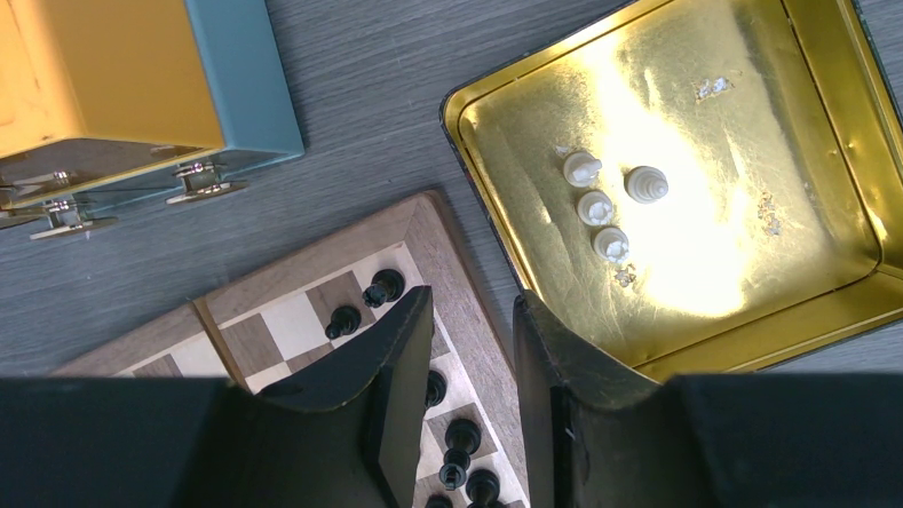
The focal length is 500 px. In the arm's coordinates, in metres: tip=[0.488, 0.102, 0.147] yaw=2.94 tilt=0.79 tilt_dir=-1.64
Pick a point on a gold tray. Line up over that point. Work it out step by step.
Gold tray: at (790, 249)
Spot straight below the gripper: (503, 251)
Offset right in the image: about 0.149 m
Offset up in the image: about 0.002 m
Image right, in the arm's axes = (cos(yaw), sin(yaw)) = (cos(2.94), sin(2.94)) = (-0.980, 0.200)
Image up, in the arm's axes = (-sin(yaw), cos(yaw)) = (-0.200, -0.980)
Move = offset right * image right + offset up * image up = 0.149 * (-0.980, 0.200) + 0.002 * (-0.200, -0.980) = (-0.146, 0.028) m
New position = tip + move = (0.488, 0.102) + (-0.146, 0.028) = (0.342, 0.130) m
Distance to move = sqrt((-0.146)^2 + 0.028^2) = 0.149 m
Already lined up (within 0.02 m)? 0.149 >= 0.02, so no
